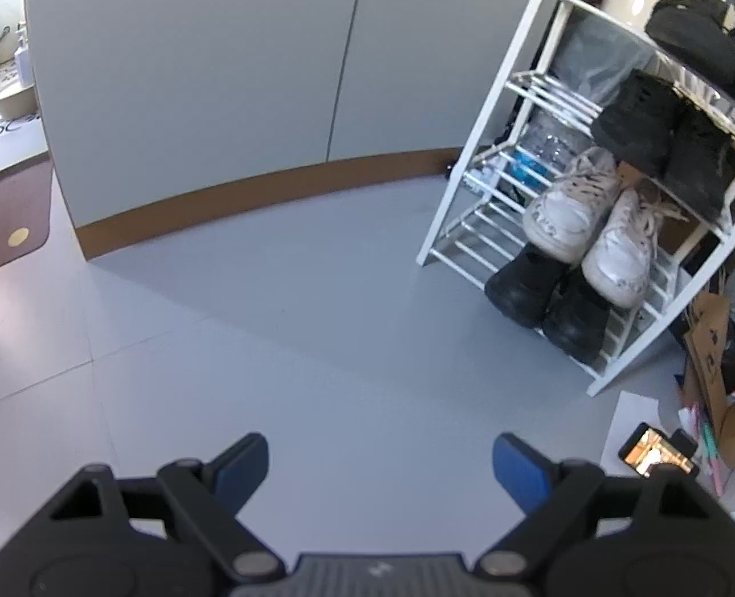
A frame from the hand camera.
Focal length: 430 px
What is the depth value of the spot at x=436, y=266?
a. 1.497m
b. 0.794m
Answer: b
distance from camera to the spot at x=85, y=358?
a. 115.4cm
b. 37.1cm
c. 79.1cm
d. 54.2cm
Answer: d
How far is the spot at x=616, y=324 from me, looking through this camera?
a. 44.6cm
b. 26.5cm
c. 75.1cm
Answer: c
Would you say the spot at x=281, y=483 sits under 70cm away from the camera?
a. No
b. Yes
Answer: b
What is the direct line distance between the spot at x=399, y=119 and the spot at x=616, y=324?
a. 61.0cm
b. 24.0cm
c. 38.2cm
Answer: a
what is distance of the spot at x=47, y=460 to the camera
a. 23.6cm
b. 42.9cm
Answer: b
